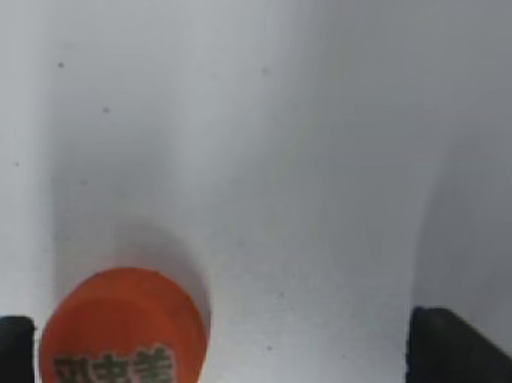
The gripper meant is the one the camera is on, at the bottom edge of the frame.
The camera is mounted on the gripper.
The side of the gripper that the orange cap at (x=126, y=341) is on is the left.
